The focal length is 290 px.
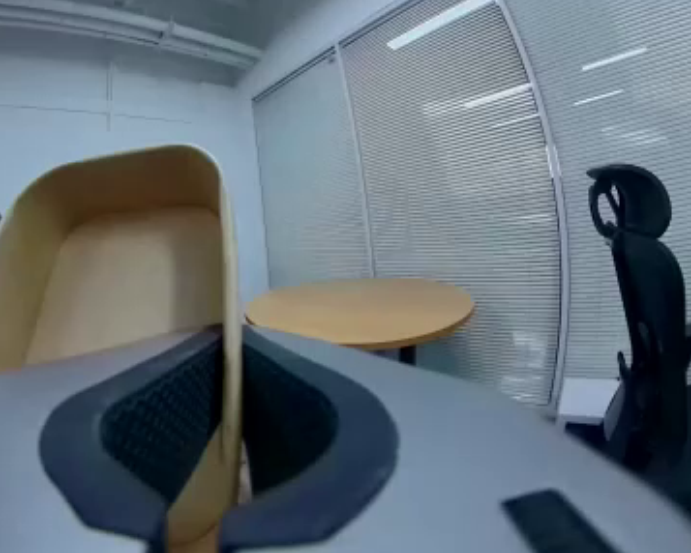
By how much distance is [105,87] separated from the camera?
1494 millimetres

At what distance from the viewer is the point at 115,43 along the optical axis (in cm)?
145.2

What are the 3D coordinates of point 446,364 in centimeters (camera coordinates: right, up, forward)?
(60.6, -53.0, 187.8)

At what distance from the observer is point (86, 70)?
4.371ft

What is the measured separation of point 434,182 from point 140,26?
7.813 feet

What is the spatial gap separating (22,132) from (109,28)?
1.097 metres

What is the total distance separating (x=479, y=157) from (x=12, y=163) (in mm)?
3071

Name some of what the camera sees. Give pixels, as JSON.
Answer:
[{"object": "container", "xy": [103, 269]}, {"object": "thin wall", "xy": [229, 339]}]

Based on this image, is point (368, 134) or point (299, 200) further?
point (299, 200)

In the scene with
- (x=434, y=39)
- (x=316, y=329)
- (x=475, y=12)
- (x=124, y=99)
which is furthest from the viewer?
(x=124, y=99)

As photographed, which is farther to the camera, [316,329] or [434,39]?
[434,39]

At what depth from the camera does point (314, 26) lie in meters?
1.775

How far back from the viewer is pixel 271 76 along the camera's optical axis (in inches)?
85.33

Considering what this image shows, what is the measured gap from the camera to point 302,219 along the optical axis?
7.689 feet

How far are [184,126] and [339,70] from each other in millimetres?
1473

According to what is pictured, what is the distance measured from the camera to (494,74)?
1.301 m

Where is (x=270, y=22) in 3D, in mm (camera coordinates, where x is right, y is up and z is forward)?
(-534, 2320, 1990)

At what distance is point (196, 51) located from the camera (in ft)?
5.809
